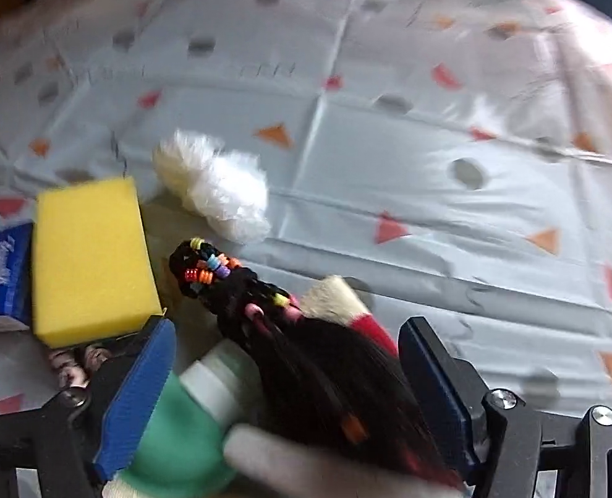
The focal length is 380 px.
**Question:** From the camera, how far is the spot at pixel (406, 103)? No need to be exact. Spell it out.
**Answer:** Thirty-one centimetres.

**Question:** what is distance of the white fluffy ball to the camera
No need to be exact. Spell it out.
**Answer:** Twenty-one centimetres.

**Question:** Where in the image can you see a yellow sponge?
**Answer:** (91, 258)

